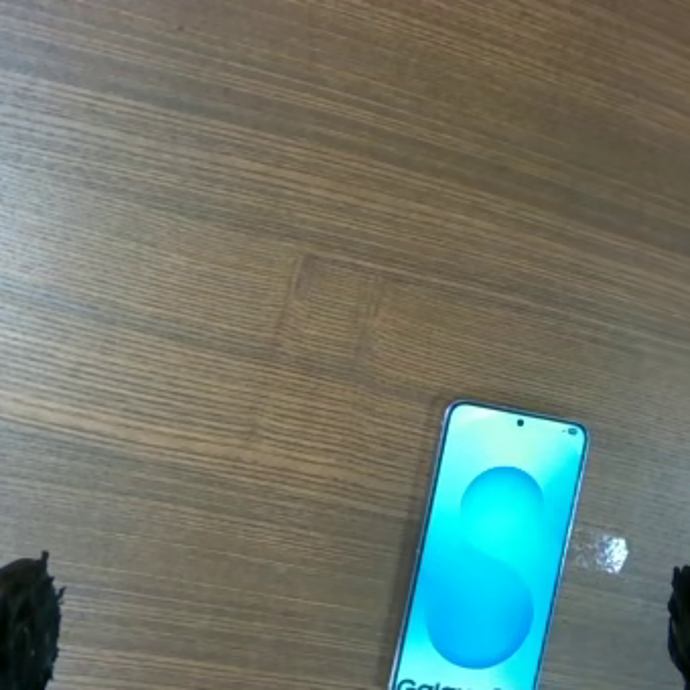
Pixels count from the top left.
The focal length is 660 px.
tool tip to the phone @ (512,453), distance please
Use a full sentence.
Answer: Measured from the fingertips, the phone is 21.5 centimeters away.
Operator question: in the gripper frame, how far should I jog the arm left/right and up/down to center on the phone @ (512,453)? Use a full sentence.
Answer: The sideways and vertical offset from the gripper's axis to the phone @ (512,453) is 6.2 centimeters right and 9.6 centimeters down.
